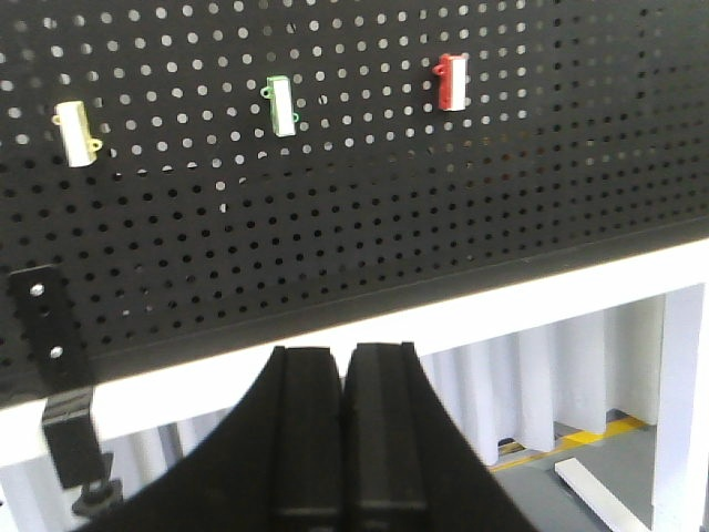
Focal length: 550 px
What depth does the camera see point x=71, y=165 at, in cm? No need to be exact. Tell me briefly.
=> Point x=71, y=165 is at a depth of 33 cm.
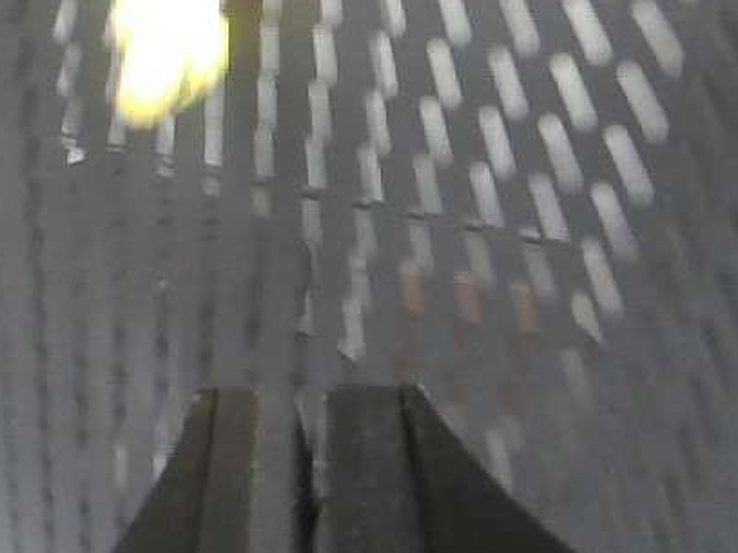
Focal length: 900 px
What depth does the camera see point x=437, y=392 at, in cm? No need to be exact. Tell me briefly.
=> Point x=437, y=392 is at a depth of 27 cm.
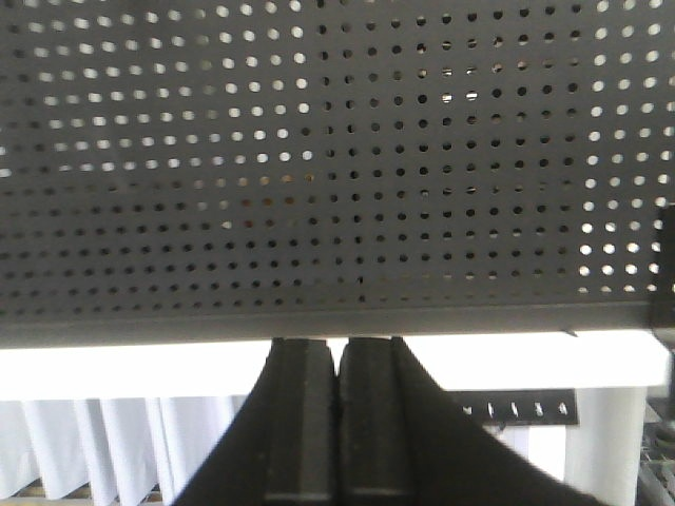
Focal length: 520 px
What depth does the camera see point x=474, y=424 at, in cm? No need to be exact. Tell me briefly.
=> Point x=474, y=424 is at a depth of 8 cm.
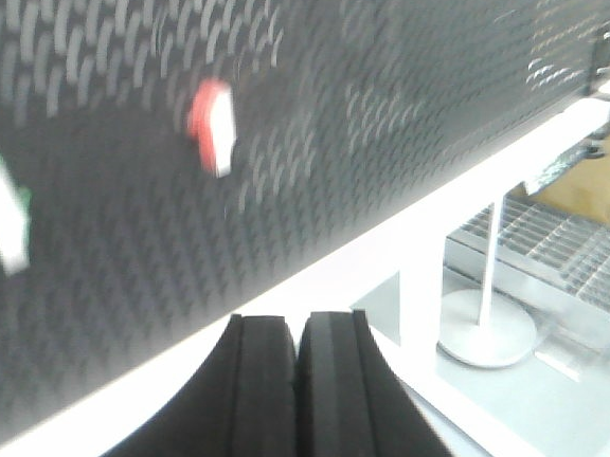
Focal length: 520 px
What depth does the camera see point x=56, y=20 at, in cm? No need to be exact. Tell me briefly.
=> Point x=56, y=20 is at a depth of 25 cm.
